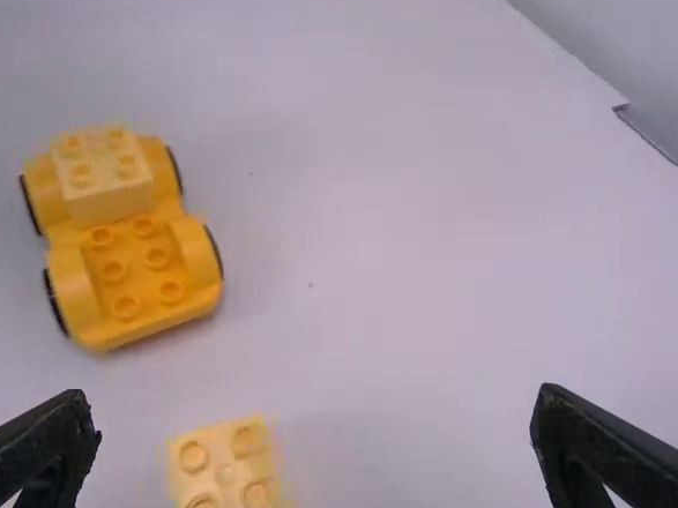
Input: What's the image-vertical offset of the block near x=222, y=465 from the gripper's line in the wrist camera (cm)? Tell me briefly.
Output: Nudge it 4.6 centimetres down.
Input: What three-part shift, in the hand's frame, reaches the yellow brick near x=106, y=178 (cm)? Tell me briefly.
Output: To get to the yellow brick near x=106, y=178: 7.7 centimetres left, 2.2 centimetres up and 9.2 centimetres forward.
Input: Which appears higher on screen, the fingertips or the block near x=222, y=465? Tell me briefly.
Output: In the frame, the fingertips appear higher than the block near x=222, y=465.
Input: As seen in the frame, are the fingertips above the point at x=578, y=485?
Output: Yes.
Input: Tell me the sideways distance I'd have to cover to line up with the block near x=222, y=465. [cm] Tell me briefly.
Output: That's 2.7 centimetres left.
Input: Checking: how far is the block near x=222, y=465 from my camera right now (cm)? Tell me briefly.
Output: It's 13.6 centimetres away.
